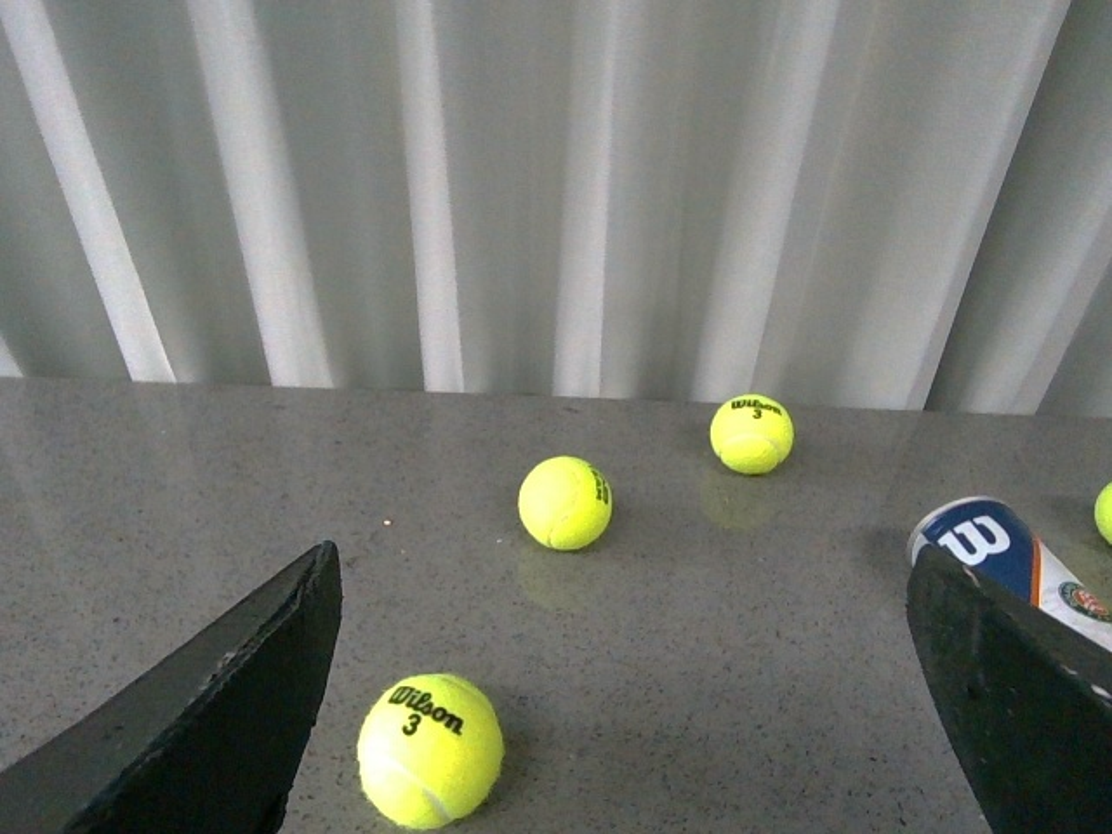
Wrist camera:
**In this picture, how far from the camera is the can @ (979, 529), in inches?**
16 inches.

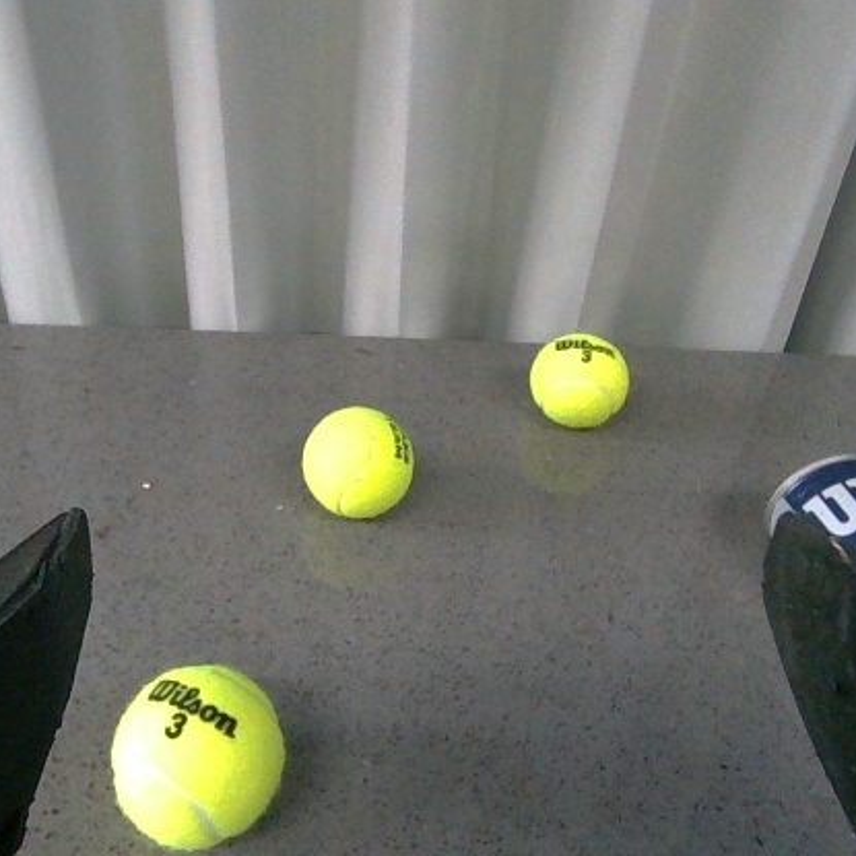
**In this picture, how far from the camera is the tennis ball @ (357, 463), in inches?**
19 inches.

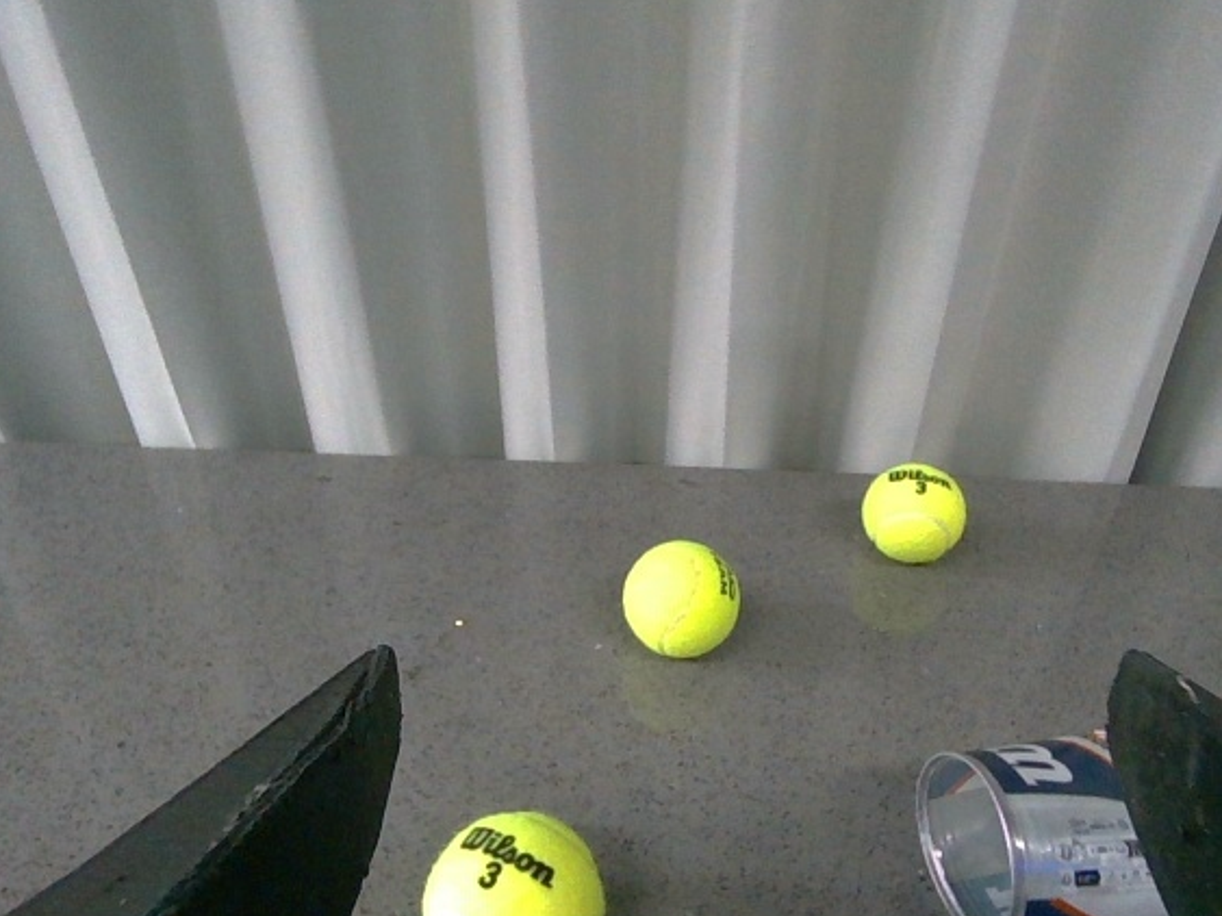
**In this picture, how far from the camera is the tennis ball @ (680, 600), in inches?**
19 inches.

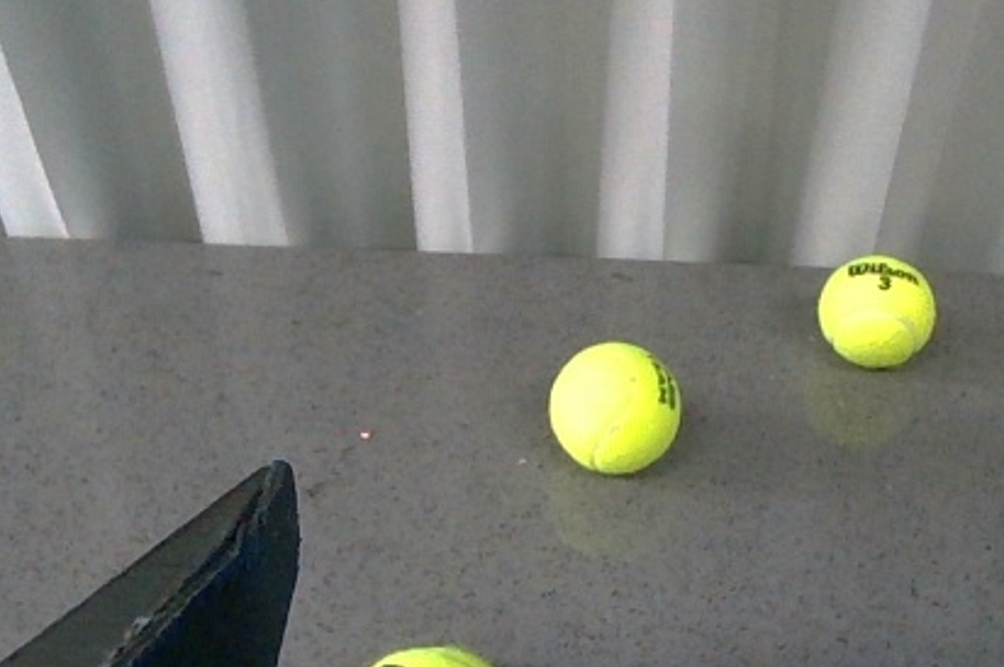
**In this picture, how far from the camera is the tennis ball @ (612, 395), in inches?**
19 inches.

